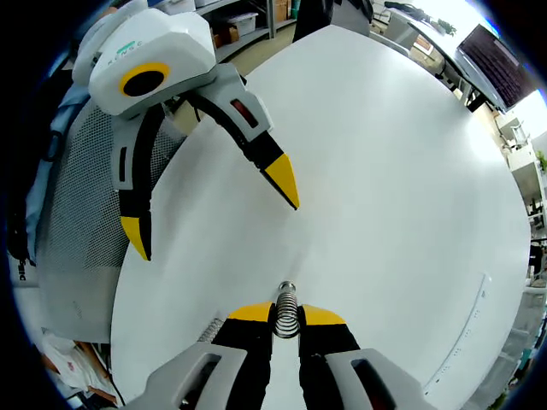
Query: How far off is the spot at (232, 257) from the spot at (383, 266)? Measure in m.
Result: 0.169 m
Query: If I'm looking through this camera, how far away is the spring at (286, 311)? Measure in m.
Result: 0.097 m
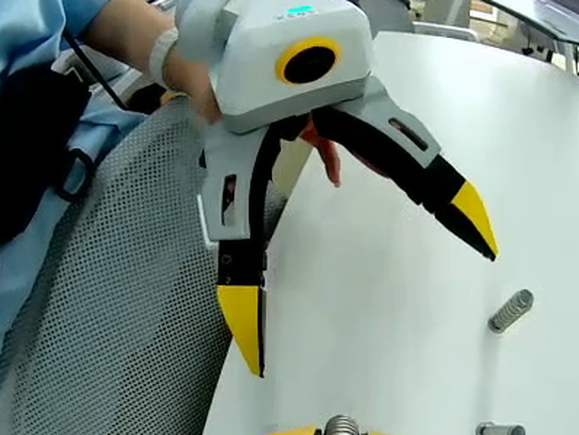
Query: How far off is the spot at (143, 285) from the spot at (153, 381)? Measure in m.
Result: 0.087 m
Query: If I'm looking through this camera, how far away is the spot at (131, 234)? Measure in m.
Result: 0.238 m
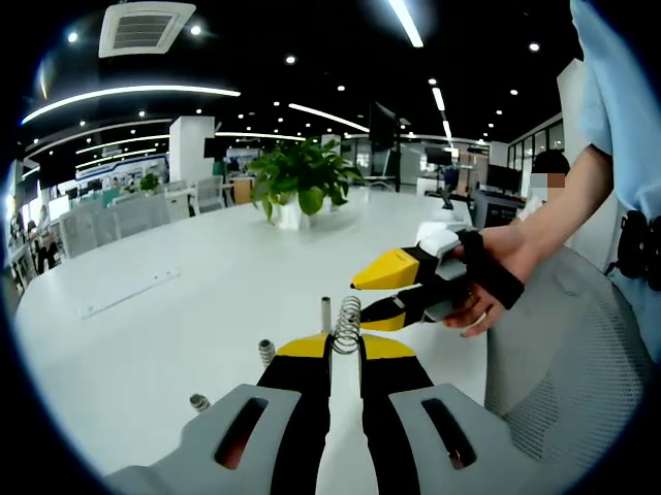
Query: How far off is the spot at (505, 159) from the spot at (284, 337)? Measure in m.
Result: 6.893 m
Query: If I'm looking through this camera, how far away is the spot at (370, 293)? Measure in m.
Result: 0.363 m
